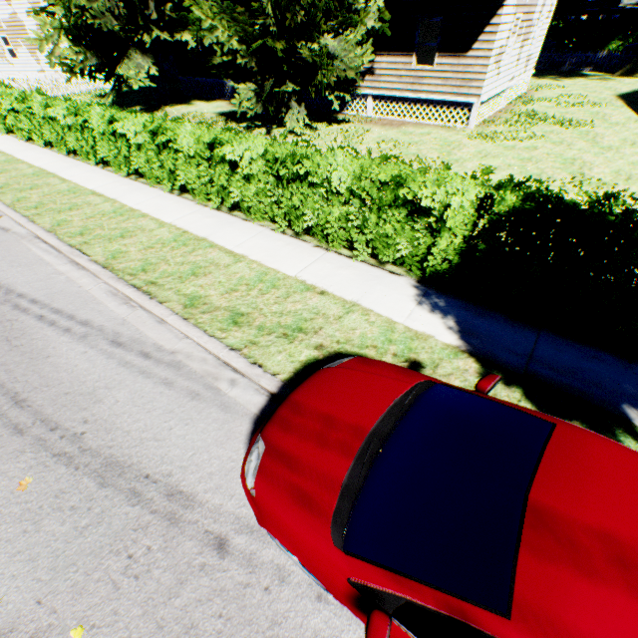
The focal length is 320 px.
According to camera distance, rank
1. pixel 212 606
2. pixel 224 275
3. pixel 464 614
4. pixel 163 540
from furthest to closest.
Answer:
pixel 224 275 > pixel 163 540 > pixel 212 606 > pixel 464 614

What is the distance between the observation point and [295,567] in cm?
292

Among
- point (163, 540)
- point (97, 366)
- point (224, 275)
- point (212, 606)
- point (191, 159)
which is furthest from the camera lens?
point (191, 159)

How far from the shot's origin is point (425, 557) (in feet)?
6.08

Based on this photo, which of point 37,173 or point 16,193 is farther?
point 37,173

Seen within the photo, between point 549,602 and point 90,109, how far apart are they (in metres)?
14.5

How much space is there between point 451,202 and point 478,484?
12.8 ft

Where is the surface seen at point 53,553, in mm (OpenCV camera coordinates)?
(-2536, 2241, 3045)

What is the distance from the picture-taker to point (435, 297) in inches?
216

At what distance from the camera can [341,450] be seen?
260cm

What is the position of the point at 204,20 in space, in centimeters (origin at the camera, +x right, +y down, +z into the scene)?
(-393, -1028, 1098)

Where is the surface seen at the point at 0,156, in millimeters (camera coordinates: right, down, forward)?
(-12551, -6423, 12570)

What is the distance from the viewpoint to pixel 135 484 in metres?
3.49

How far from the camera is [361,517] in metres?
2.18

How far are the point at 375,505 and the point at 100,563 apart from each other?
8.98ft

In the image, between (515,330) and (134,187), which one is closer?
(515,330)

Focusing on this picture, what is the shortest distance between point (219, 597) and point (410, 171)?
617 centimetres

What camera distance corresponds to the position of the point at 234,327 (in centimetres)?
509

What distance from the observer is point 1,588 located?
2.87 meters

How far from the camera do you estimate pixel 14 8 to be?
958 inches

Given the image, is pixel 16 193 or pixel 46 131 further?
pixel 46 131

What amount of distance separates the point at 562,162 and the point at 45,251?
48.9 feet

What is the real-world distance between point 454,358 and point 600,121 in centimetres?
1691
